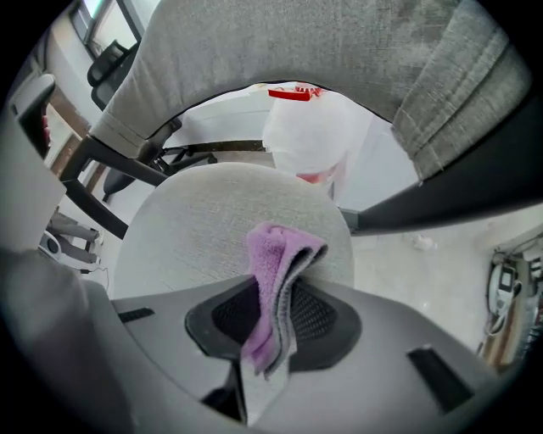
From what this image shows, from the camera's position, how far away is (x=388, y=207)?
0.11 m

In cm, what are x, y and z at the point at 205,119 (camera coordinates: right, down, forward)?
(-46.3, -63.6, 68.3)

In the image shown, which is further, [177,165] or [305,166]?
[177,165]

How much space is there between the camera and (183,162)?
0.76 metres

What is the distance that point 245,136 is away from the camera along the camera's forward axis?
29.99 inches

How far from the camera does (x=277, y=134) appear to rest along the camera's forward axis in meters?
0.33

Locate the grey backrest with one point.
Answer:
[280, 43]

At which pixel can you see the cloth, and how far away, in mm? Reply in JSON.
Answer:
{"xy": [273, 272], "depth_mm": 92}

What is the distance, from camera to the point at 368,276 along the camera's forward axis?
45.1 cm

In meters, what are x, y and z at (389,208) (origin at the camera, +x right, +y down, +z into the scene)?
(0.120, -0.006, 0.107)

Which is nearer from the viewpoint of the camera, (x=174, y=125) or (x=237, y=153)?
(x=174, y=125)

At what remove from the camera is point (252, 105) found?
0.57m

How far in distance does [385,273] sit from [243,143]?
112.9cm

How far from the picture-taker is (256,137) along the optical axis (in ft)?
2.47

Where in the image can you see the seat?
(213,221)

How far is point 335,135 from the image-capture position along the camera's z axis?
318 millimetres

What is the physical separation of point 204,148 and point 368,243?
4.312 ft

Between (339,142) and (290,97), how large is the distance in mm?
205

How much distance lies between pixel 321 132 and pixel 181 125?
0.76 m

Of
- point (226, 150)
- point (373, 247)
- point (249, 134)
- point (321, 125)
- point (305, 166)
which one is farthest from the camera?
point (226, 150)
